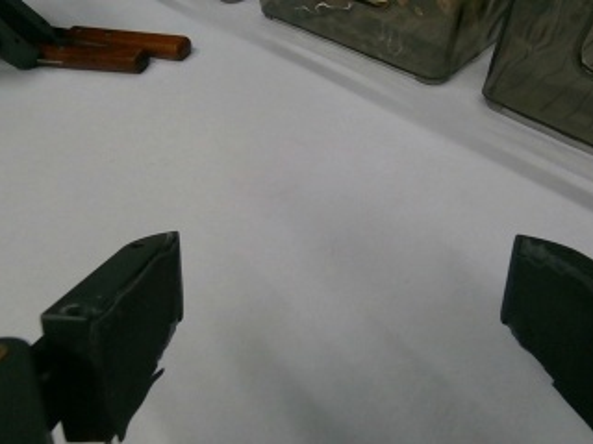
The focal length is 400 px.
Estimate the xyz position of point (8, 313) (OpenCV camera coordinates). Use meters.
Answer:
(-0.110, 0.035, 0.154)

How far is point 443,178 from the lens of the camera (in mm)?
171

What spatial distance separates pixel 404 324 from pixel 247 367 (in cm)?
5.4

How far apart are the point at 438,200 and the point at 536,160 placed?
0.162 feet

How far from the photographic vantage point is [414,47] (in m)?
0.206

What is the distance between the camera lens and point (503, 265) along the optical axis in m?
0.143

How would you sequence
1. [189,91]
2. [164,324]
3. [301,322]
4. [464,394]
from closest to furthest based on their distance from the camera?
[164,324], [464,394], [301,322], [189,91]

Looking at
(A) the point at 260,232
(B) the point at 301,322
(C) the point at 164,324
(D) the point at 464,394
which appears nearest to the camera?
(C) the point at 164,324

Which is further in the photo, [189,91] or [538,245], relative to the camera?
[189,91]

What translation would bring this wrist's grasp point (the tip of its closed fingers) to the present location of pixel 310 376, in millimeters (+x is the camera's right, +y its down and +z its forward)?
(-6, 42, 14)

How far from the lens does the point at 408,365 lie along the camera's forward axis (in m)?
0.125

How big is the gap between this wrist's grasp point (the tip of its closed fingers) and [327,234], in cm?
4.8

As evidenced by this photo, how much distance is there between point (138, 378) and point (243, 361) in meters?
0.065

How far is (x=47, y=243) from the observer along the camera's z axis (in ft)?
0.571

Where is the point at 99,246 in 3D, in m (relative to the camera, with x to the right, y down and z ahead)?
(-0.083, 0.010, 0.170)

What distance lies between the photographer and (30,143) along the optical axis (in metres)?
0.222

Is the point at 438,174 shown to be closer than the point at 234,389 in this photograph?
No

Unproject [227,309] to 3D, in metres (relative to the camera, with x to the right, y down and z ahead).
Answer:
(-0.025, 0.031, 0.144)

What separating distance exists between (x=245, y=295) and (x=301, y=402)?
0.043 meters

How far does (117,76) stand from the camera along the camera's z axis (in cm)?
25.5

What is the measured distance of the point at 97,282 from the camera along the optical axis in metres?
0.070

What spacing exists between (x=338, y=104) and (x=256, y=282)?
110 millimetres

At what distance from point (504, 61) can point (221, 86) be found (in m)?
0.148

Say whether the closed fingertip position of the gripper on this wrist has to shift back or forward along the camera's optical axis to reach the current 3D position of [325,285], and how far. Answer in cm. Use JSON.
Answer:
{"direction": "forward", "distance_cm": 3.4}

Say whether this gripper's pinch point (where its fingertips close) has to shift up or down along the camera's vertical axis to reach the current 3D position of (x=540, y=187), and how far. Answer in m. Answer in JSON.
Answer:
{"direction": "up", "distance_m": 0.021}

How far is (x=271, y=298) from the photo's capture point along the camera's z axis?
0.145 m
